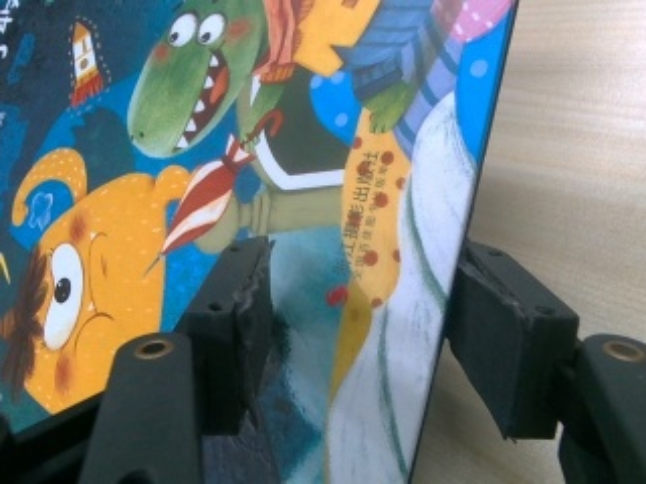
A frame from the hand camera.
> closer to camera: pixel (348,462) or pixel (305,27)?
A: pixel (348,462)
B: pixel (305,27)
A
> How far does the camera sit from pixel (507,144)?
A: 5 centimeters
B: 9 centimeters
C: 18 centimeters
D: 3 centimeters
C
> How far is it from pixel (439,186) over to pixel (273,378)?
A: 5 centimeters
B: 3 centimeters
A
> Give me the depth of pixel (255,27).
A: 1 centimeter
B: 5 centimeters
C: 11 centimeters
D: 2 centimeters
C
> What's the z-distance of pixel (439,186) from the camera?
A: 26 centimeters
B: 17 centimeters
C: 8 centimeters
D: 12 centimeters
C
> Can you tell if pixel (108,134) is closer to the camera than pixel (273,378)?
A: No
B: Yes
A
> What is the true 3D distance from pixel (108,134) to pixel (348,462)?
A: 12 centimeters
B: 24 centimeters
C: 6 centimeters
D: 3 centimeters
A
